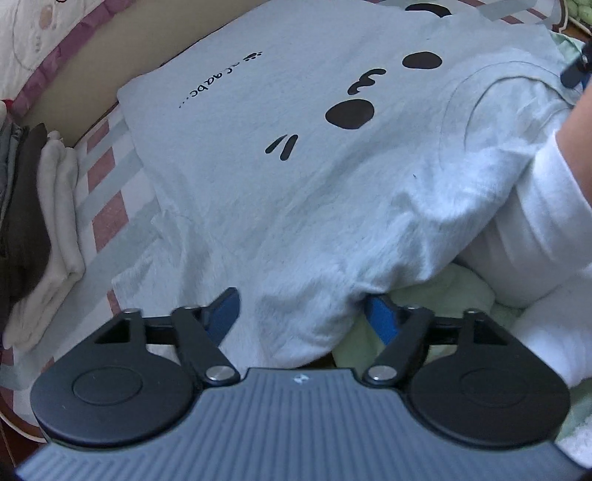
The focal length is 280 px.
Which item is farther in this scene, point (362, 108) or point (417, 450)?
point (362, 108)

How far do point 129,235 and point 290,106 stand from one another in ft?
0.789

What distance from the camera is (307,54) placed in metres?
0.326

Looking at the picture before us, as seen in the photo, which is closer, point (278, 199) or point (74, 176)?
point (278, 199)

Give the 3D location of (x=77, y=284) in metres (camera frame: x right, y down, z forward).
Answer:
(-0.309, 0.060, 0.280)

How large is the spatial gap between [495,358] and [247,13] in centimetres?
72.8

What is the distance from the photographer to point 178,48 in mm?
461

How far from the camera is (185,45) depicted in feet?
1.529

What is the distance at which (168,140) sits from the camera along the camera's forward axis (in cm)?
32.5

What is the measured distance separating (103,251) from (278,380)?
335 mm

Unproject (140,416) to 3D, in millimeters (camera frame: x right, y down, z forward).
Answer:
(-35, 38, 43)

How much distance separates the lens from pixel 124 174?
0.329m

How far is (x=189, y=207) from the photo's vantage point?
26.6 cm

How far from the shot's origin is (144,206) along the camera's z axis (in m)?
0.290

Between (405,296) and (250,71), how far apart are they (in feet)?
1.173

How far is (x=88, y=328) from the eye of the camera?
248 mm
